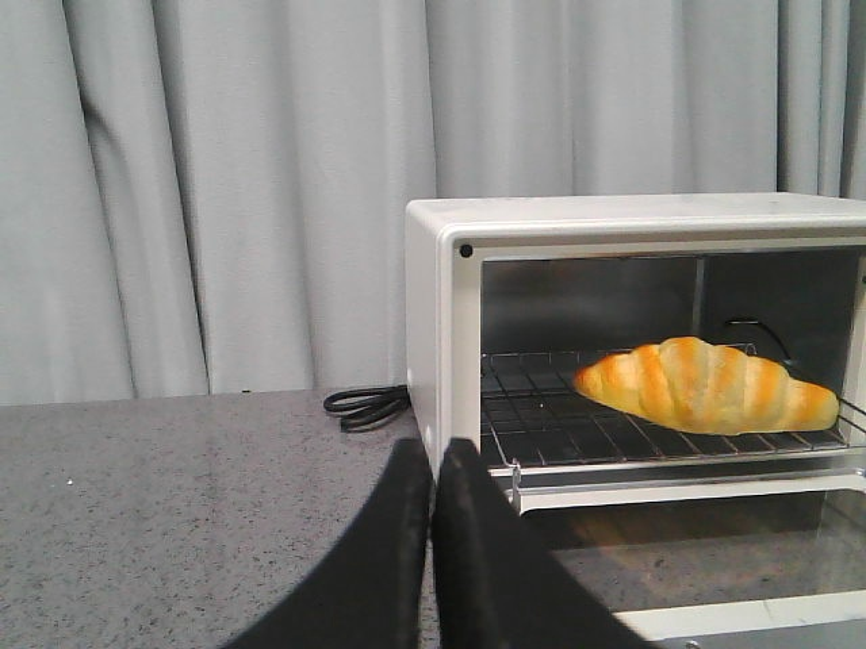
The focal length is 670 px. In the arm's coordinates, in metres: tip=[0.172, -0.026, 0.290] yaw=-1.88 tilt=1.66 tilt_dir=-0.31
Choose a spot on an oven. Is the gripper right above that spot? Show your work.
Oven: at (441, 310)
Spot straight below the gripper: below the image
Error right in the image ≈ 0.011 m
Error up in the image ≈ 0.278 m
Image right, in the arm's axes = (cos(yaw), sin(yaw)) = (cos(-1.88), sin(-1.88)) = (-0.304, -0.953)
Image up, in the arm's axes = (-sin(yaw), cos(yaw)) = (0.953, -0.304)
Move = error right × image right + error up × image up = 0.011 × (-0.304, -0.953) + 0.278 × (0.953, -0.304) = (0.262, -0.095) m
Target = tip + move = (0.172, -0.026) + (0.262, -0.095) = (0.434, -0.121) m
Distance to move = √(0.262² + (-0.095)²) = 0.279 m
Lined up (within 0.02 m)? 0.279 ≥ 0.02, so no
